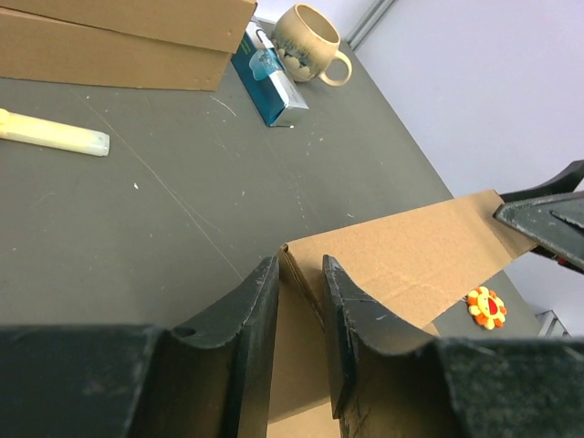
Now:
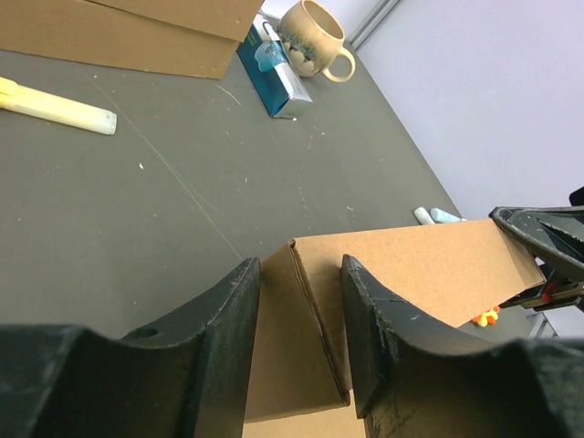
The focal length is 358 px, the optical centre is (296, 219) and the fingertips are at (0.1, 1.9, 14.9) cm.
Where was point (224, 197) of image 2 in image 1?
[221, 212]
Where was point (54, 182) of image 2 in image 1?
[48, 208]
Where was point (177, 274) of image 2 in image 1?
[175, 294]
